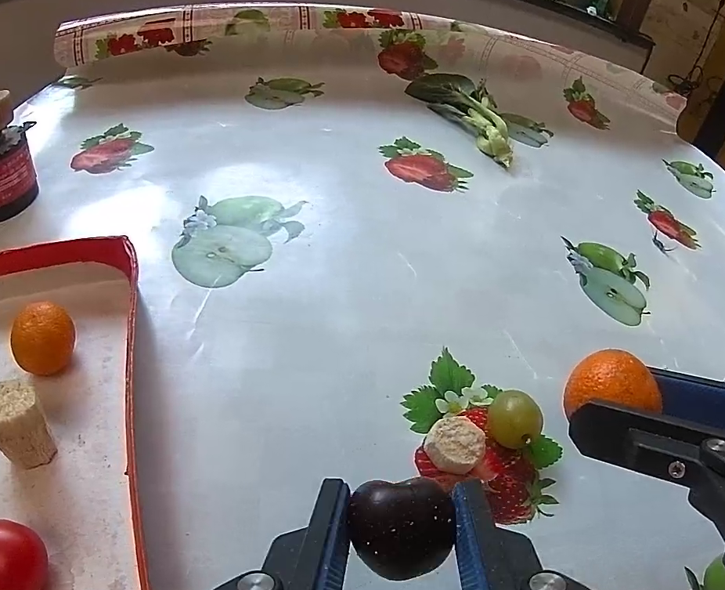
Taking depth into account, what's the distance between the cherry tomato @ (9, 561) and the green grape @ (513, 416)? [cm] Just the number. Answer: 21.8
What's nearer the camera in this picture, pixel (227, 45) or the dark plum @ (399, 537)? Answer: dark plum @ (399, 537)
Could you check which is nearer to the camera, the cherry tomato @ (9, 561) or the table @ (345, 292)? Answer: cherry tomato
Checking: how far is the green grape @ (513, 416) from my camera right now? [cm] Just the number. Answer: 20.5
